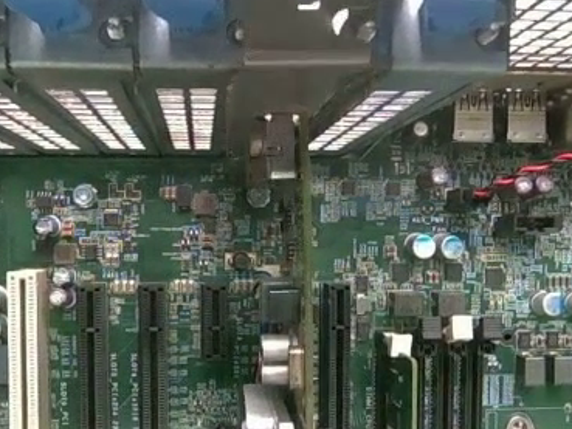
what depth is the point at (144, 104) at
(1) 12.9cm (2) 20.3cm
1
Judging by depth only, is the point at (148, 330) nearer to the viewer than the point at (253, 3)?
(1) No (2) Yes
1
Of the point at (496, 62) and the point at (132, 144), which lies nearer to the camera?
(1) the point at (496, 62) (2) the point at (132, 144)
1
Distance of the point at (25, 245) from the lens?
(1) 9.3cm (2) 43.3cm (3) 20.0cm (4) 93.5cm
3
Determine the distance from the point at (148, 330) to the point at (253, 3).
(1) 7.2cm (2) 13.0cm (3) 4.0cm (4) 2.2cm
2
